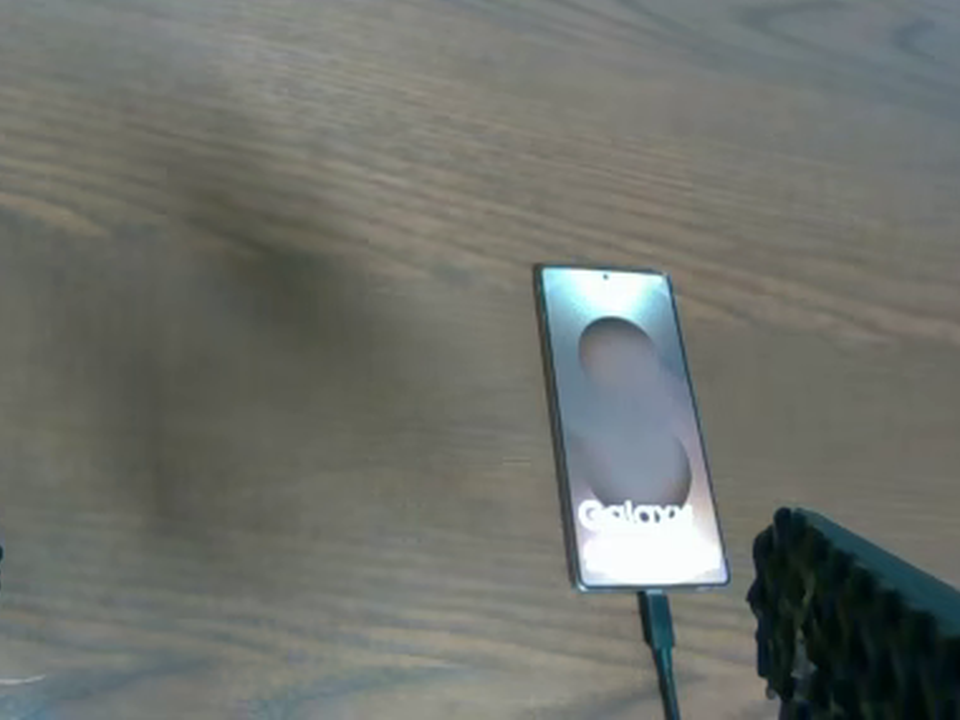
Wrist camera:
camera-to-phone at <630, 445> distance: 40 centimeters
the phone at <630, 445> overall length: 16 centimeters
